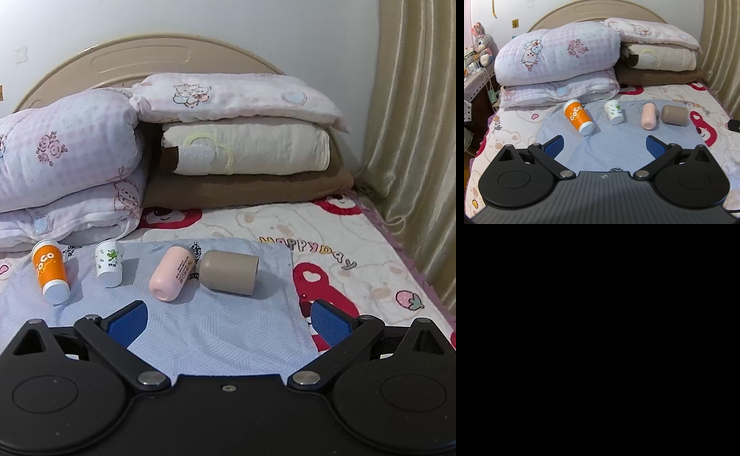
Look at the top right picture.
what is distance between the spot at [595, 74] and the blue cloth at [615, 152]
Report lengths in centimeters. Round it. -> approx. 36 cm
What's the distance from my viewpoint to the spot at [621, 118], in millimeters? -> approx. 489 mm
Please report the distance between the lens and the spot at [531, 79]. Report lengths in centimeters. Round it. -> approx. 50 cm
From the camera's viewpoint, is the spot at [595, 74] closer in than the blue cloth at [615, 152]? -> no
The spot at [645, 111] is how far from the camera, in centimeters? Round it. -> approx. 49 cm
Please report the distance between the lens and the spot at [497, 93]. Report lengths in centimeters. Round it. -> approx. 96 cm
